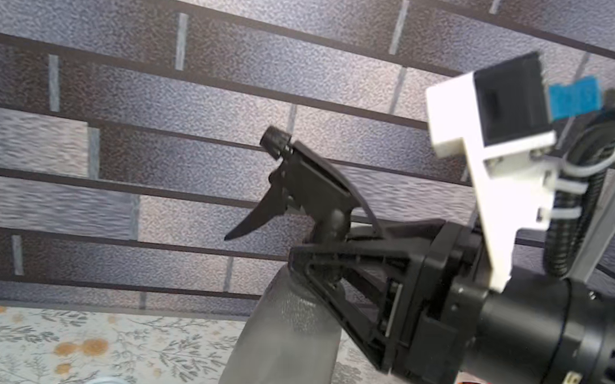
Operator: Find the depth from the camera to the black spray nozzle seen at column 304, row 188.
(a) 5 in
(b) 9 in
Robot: (b)
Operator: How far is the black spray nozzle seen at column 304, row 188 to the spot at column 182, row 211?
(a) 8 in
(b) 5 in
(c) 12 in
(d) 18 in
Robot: (d)
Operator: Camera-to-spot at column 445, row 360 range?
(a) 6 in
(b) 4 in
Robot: (a)
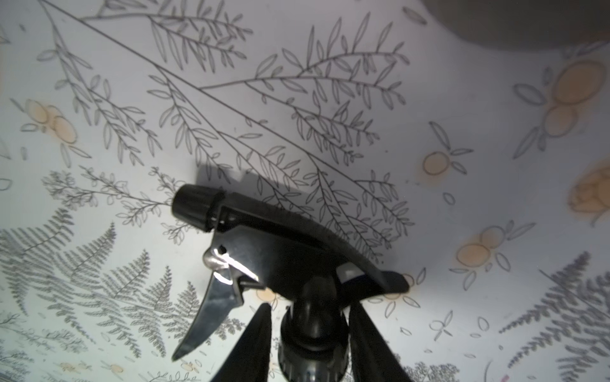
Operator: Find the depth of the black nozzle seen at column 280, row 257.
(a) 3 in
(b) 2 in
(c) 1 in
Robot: (a)
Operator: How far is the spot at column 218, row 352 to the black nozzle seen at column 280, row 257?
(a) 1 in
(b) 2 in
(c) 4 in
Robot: (c)
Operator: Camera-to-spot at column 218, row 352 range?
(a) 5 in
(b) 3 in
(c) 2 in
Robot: (a)
